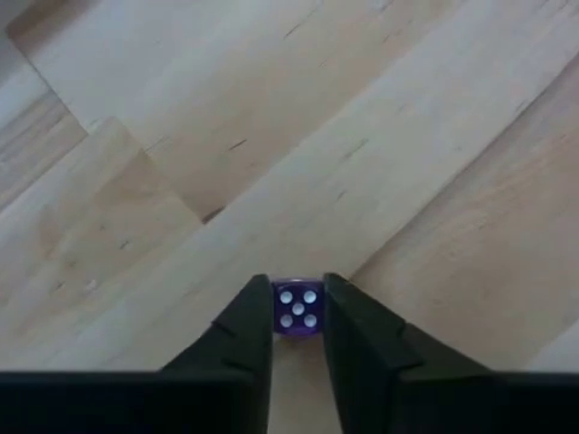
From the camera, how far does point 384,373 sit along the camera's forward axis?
62mm

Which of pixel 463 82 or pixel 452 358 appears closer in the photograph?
pixel 452 358

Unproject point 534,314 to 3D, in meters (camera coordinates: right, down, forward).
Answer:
(0.065, 0.026, 0.107)

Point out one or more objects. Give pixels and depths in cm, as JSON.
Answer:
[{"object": "tiny purple die", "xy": [294, 306], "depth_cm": 9.6}]

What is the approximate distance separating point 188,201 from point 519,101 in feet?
0.309

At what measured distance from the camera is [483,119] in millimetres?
110

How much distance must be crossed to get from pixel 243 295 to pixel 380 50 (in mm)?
77

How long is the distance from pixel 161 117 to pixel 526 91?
101 mm

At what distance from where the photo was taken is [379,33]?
0.362ft

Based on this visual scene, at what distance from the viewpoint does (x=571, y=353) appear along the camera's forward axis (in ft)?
0.351

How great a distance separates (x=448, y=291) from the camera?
0.108 metres

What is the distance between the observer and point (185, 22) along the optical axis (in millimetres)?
110

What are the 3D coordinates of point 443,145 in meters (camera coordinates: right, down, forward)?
(0.042, -0.019, 0.109)

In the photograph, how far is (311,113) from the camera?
10.9 centimetres

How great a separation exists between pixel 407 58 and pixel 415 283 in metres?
0.062

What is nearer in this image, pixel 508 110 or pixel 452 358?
pixel 452 358

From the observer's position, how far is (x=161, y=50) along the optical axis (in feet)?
0.359
